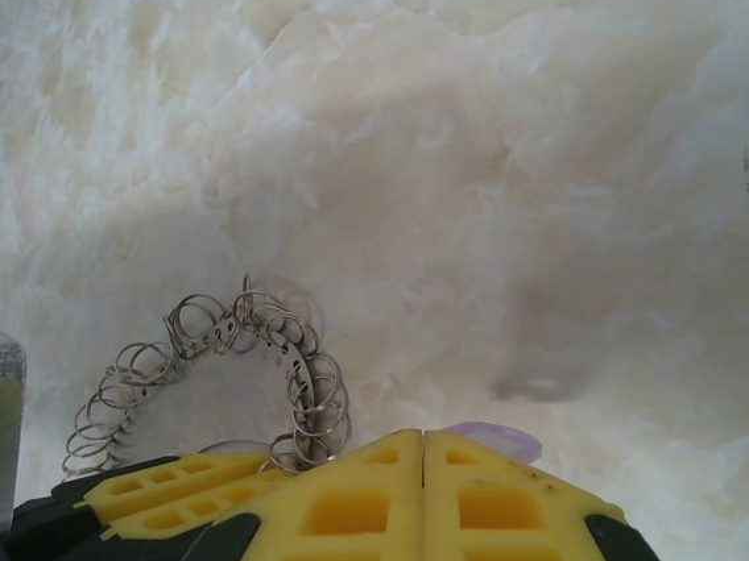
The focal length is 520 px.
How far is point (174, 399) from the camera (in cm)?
25.4
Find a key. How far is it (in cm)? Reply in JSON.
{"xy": [497, 437], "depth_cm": 15.9}
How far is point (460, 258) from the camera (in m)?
0.174
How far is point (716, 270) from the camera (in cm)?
13.2
